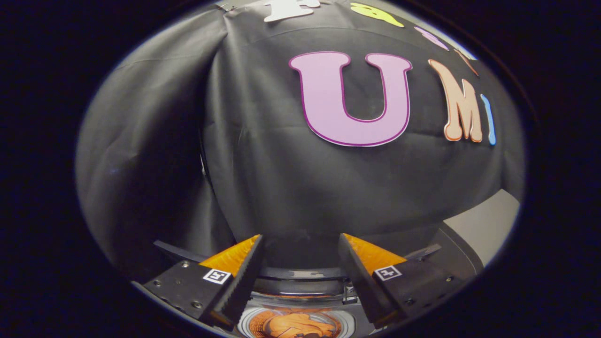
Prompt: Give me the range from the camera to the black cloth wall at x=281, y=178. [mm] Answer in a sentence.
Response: The black cloth wall at x=281, y=178 appears at a camera distance of 375 mm.

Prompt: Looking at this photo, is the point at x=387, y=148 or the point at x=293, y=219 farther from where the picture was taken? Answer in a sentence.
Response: Depth comparison of the point at x=387, y=148 and the point at x=293, y=219: the farther is the point at x=293, y=219.

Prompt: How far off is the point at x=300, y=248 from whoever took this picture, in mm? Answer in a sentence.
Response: From the look of it, the point at x=300, y=248 is 413 mm from the camera.

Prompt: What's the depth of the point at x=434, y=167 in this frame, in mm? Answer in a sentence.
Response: In this image, the depth of the point at x=434, y=167 is roughly 300 mm.

